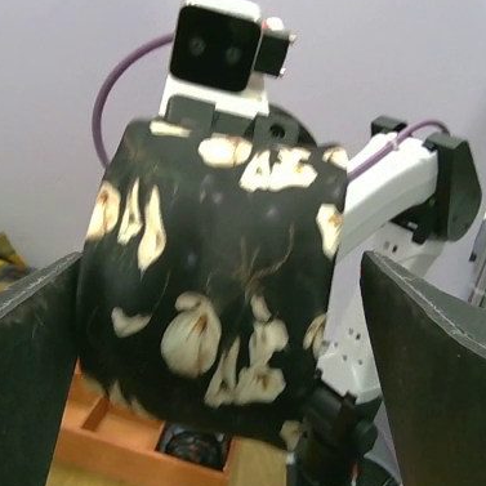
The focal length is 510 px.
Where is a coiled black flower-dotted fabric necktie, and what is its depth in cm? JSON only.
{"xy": [210, 248], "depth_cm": 12.2}
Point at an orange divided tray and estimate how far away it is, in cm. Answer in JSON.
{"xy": [105, 438], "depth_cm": 54.6}
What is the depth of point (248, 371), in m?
0.124
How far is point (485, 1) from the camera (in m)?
0.718
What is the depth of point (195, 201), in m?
0.125
